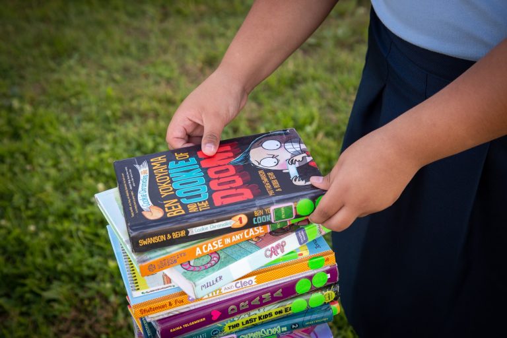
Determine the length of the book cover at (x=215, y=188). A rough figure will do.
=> 202 millimetres
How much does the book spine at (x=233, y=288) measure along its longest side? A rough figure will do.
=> 216 millimetres
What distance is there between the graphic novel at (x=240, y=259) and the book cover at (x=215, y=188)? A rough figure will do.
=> 78 millimetres
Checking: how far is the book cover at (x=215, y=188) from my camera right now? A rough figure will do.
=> 802 millimetres
